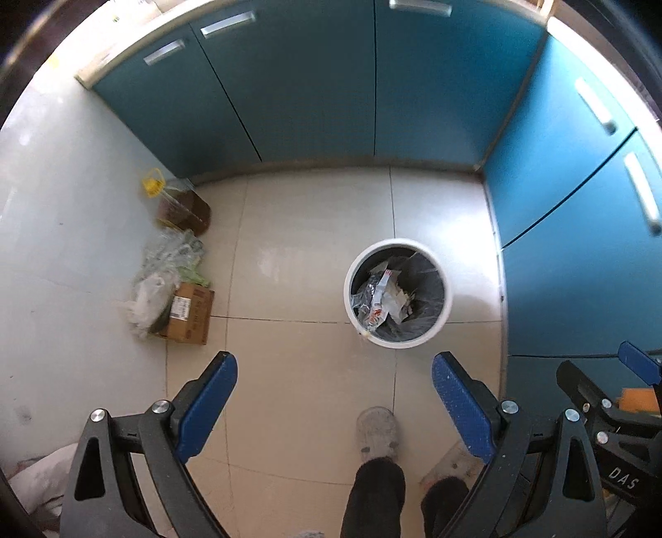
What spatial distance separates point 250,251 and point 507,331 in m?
0.900

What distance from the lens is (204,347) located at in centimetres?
80.0

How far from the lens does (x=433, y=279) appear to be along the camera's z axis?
0.575 meters

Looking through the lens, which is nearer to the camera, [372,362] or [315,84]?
[315,84]

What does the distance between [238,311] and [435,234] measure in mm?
714

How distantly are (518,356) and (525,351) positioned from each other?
41 mm

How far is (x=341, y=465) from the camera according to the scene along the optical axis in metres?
0.649

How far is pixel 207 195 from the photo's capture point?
3.145 feet

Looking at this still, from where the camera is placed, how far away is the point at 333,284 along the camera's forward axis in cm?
79.7

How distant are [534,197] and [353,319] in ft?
1.854

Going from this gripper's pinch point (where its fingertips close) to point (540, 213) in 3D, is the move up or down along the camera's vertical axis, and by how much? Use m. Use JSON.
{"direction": "up", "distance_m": 0.195}

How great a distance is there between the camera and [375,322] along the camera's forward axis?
57.0cm

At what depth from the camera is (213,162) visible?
33.09 inches

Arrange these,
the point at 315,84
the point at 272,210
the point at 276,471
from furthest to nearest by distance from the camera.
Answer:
the point at 272,210 > the point at 276,471 > the point at 315,84

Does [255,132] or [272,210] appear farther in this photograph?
[272,210]

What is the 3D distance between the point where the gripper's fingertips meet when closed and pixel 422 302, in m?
0.539

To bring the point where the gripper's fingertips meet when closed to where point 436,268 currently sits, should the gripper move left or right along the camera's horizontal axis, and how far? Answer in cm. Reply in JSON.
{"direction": "right", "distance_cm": 23.9}

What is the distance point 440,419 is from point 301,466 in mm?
474

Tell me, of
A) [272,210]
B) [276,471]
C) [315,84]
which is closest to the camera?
[315,84]

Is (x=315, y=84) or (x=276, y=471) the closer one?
(x=315, y=84)

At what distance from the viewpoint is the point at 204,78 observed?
450 mm

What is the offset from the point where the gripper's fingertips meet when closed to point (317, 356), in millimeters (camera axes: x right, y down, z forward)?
(-44, 205, 618)

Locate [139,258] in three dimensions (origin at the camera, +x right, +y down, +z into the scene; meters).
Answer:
(-0.675, -0.070, 0.698)

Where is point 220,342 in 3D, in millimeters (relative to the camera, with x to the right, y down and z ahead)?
(-385, 221, 796)

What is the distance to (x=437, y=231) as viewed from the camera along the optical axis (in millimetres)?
797

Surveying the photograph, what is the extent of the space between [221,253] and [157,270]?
0.257 meters

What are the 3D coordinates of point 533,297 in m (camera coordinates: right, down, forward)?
(0.523, 0.050, 0.507)
